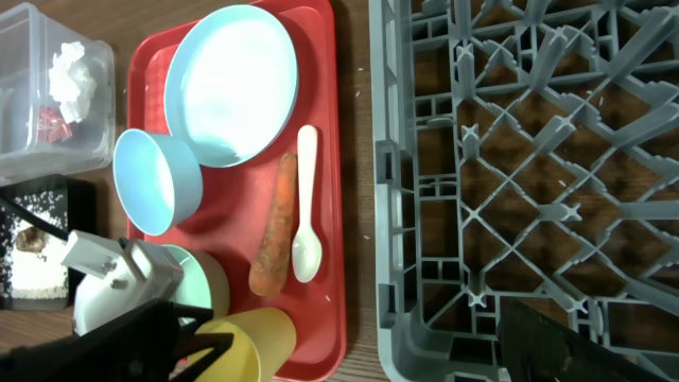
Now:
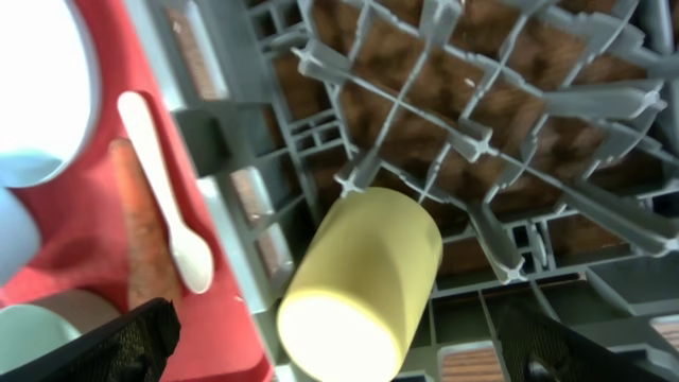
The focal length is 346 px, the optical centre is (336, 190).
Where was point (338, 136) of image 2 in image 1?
[454, 193]
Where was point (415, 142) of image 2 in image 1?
[508, 216]
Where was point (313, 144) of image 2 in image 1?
[433, 194]
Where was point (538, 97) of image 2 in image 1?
[615, 204]
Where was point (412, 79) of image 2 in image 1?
[520, 168]
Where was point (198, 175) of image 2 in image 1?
[378, 181]
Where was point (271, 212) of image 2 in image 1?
[400, 226]
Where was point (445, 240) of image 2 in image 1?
[513, 294]
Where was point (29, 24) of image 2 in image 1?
[261, 69]
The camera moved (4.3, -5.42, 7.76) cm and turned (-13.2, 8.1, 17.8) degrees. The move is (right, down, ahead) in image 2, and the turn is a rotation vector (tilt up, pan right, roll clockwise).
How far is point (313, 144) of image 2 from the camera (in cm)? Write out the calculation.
In image 1: (433, 194)
Lens distortion: small
Corrected for the turn = (433, 194) rotated by (13.2, -8.1, -17.8) degrees = (369, 92)
Disparity in x = 369 − 313 = 56 px
Pixels from centre = 369 − 336 = 33 px
Depth = (focal length × move right − pixels from centre × move ahead) ÷ disparity = (346 × 4.3 − 33 × 7.76) ÷ 56 = (1487.8 − 256.08) ÷ 56 = 1231.72 ÷ 56 = 22.0 cm
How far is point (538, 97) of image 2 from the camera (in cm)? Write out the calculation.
In image 1: (615, 204)
Lens distortion: small
Corrected for the turn = (615, 204) rotated by (13.2, -8.1, -17.8) degrees = (532, 52)
Disparity in y = 52 − 97 = -45 px
Pixels from centre = 52 − 190 = -138 px
Depth = (focal length × move down − pixels from centre × move ahead) ÷ disparity = (346 × (-5.42) − (-138) × 7.76) ÷ (-45) = (-1875.32 − (-1070.88)) ÷ (-45) = -804.44 ÷ (-45) = 17.9 cm
